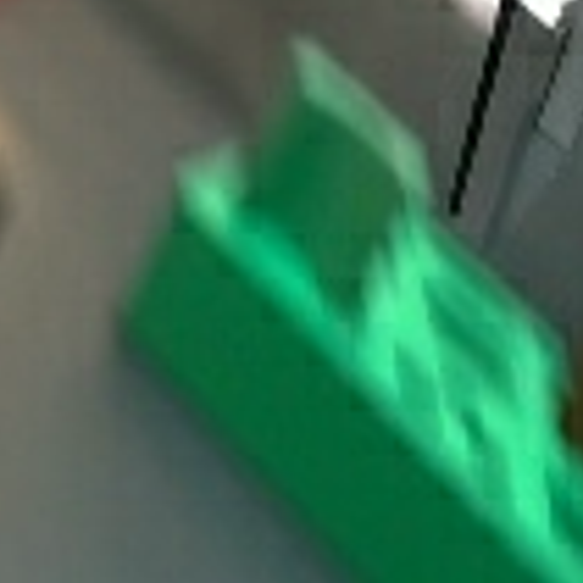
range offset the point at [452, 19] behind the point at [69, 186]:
19.4 cm
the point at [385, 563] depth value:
32.1 cm
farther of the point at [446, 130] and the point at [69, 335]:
the point at [446, 130]
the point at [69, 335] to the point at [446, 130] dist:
33.8 cm
